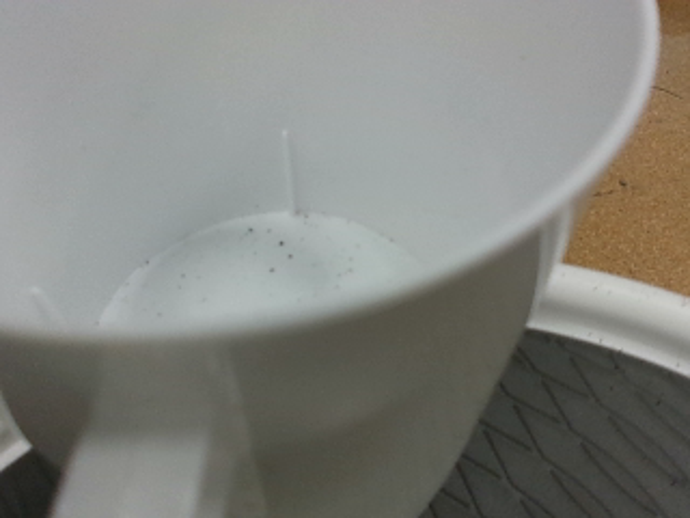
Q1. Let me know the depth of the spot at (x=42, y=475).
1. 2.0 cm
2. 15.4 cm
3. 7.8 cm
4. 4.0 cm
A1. 2. 15.4 cm

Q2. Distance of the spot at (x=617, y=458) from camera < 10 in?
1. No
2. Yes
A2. 2. Yes

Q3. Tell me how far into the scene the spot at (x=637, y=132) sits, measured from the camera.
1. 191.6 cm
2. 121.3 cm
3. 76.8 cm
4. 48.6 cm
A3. 4. 48.6 cm

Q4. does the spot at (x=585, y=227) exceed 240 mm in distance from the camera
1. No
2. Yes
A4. 2. Yes

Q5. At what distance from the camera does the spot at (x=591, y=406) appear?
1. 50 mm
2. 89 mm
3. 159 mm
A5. 3. 159 mm

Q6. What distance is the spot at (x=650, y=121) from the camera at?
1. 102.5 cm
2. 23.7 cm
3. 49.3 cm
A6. 3. 49.3 cm

